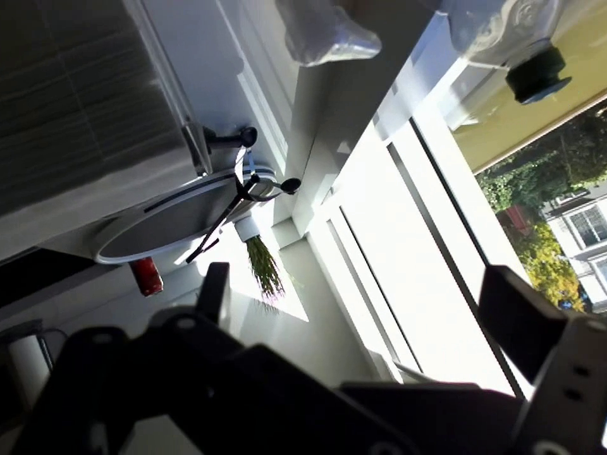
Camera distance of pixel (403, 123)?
About 81.0 centimetres.
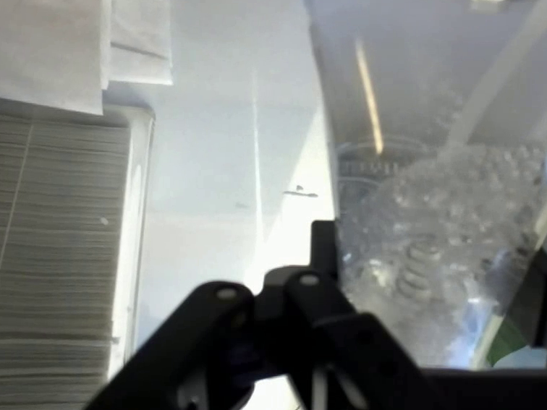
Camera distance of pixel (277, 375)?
About 12.3 centimetres.
